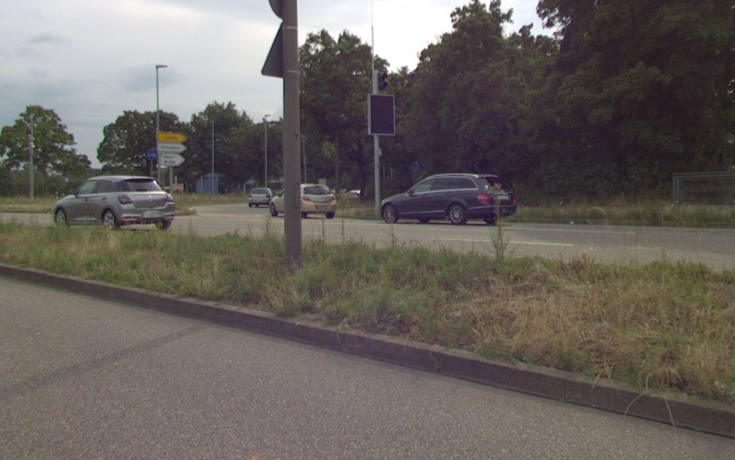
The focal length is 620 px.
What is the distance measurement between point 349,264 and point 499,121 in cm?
2027

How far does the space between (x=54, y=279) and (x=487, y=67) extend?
24.8 metres

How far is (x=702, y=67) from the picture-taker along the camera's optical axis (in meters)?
20.6

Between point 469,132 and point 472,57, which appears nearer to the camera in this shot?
point 469,132

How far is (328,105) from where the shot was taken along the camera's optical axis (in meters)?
40.2

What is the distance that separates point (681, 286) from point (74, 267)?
870cm

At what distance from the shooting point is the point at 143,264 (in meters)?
9.85

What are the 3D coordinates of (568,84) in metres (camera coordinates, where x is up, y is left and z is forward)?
(5.32, -7.57, 23.28)

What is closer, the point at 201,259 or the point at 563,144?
the point at 201,259

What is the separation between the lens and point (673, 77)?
20.7 metres

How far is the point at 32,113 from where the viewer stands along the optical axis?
224 ft

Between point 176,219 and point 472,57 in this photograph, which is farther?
point 472,57

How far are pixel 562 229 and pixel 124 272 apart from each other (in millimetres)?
12035

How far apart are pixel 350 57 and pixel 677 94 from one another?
21929 mm

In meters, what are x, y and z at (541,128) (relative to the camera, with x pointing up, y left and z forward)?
(4.01, -7.07, 25.22)

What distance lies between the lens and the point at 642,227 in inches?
694

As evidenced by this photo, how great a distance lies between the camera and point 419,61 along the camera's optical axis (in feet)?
131

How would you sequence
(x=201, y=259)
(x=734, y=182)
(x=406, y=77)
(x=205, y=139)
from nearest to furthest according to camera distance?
1. (x=201, y=259)
2. (x=734, y=182)
3. (x=406, y=77)
4. (x=205, y=139)

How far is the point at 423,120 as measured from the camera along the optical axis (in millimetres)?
31355

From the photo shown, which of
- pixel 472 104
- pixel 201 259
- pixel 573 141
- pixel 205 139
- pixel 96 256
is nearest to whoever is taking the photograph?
pixel 201 259

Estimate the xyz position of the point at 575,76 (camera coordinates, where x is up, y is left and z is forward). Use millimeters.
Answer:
(5417, -7522, 22356)

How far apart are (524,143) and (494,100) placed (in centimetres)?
342

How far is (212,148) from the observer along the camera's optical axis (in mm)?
68555
